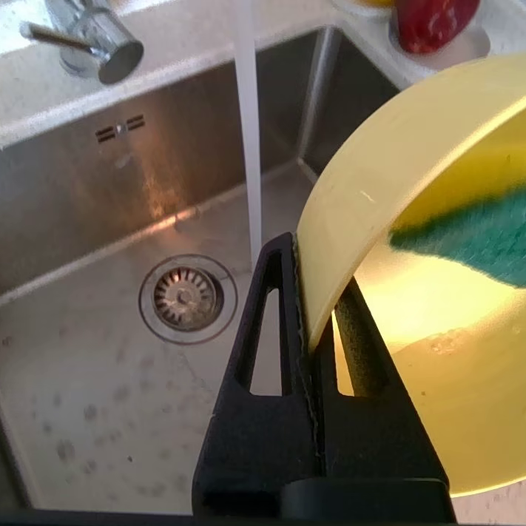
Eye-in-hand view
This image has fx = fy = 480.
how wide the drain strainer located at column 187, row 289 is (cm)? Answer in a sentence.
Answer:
The width of the drain strainer located at column 187, row 289 is 12.1 cm.
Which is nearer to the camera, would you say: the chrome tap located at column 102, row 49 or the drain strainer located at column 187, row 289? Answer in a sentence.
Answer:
Weighing the chrome tap located at column 102, row 49 against the drain strainer located at column 187, row 289 for camera distance, the nearer is the chrome tap.
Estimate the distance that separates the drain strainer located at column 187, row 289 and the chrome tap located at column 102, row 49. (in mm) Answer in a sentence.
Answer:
The actual distance between the drain strainer located at column 187, row 289 and the chrome tap located at column 102, row 49 is close to 304 mm.
